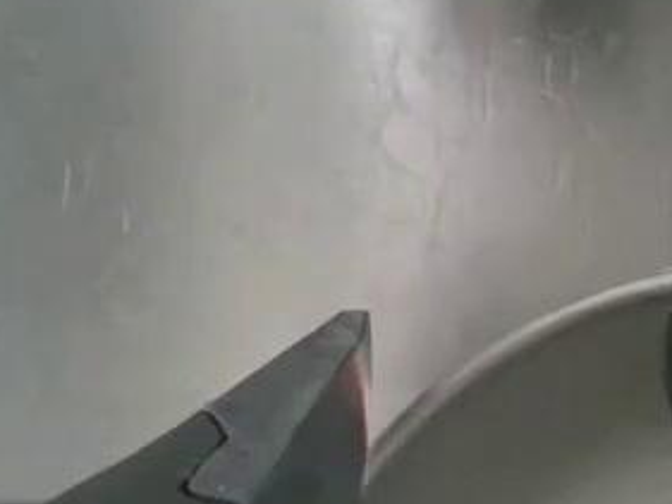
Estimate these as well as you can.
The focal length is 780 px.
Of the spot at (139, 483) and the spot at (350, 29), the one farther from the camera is the spot at (350, 29).
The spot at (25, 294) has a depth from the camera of 0.352m.
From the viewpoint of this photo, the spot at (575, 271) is 0.307m away.
